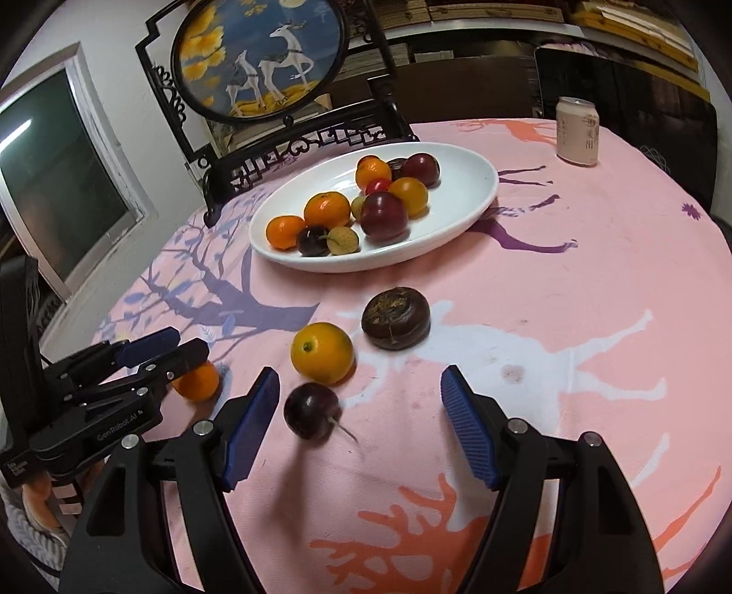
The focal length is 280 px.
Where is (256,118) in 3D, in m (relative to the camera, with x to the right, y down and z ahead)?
(-0.179, -0.306, 0.383)

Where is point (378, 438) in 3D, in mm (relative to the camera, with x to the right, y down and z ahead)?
(8, 72, 131)

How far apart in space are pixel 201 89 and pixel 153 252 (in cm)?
101.2

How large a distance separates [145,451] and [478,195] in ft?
0.930

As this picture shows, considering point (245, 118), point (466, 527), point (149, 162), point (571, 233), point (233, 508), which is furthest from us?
point (149, 162)

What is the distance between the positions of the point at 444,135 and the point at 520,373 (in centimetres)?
44.6

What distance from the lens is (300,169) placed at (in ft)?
1.548

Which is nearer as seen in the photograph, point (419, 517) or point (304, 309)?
point (419, 517)

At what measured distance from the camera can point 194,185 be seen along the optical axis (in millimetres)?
1186

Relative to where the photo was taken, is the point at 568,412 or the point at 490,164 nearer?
the point at 568,412

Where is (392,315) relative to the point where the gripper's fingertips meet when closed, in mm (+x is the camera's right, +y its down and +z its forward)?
(16, -27, 29)

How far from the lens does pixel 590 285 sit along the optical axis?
147 mm

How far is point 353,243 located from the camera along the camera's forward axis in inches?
8.61

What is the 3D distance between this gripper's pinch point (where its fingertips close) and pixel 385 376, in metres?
0.031

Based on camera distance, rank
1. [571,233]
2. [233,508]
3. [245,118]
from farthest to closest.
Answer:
[245,118] → [571,233] → [233,508]

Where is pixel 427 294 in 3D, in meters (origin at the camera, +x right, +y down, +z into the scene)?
(0.045, -0.003, 0.191)

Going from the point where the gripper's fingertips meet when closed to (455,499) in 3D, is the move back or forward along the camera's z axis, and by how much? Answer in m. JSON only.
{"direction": "back", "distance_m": 0.031}

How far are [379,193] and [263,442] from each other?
0.649 feet

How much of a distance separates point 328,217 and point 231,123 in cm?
32.6

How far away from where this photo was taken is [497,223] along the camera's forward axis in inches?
8.67

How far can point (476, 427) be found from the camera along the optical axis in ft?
0.258

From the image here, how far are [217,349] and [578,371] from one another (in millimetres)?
256

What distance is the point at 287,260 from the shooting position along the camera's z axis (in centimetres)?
19.8

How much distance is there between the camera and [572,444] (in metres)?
0.065

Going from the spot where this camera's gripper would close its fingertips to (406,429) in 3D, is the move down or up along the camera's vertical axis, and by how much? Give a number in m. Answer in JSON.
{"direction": "down", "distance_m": 0.030}

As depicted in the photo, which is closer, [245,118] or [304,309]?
[304,309]

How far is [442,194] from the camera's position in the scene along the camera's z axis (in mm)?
265
